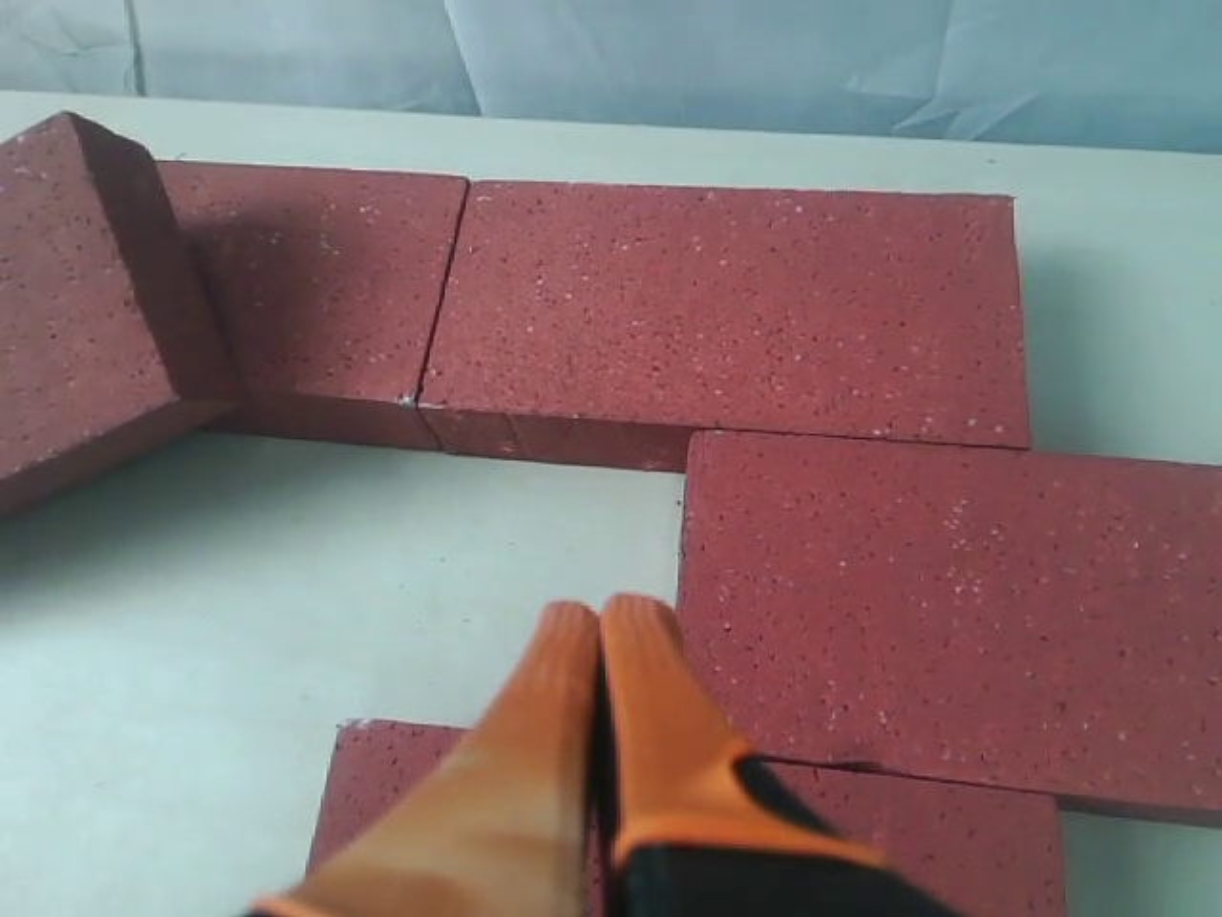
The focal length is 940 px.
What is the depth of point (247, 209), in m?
0.434
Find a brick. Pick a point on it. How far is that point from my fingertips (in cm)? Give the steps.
Where the fingertips would meet: at (604, 670), depth ≈ 12.0 cm
Brick: at (974, 616), depth ≈ 32.2 cm
Forward = object depth − fingertip depth = 32.2 − 12.0 = 20.2 cm
Right of the fingertips ≈ 12.5 cm
Down from the fingertips ≈ 3.5 cm
Total distance = √(forward² + right² + down²) = √(20.2² + 12.5² + 3.5²) = 24.0 cm
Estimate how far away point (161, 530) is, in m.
0.423
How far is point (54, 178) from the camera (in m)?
0.351
